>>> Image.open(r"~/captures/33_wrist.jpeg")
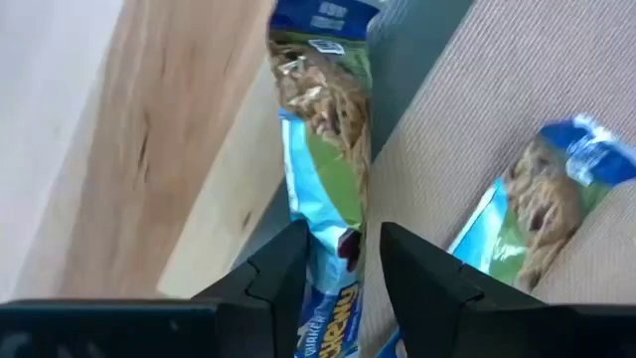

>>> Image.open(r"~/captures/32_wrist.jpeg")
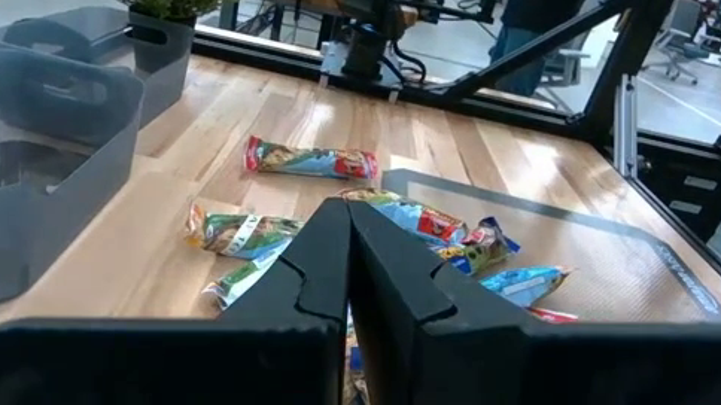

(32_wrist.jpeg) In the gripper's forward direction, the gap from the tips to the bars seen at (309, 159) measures 352 mm.
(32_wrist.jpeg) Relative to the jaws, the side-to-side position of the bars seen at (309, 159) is 12 mm left.
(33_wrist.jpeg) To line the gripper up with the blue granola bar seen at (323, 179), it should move 9 mm left and 25 mm up.
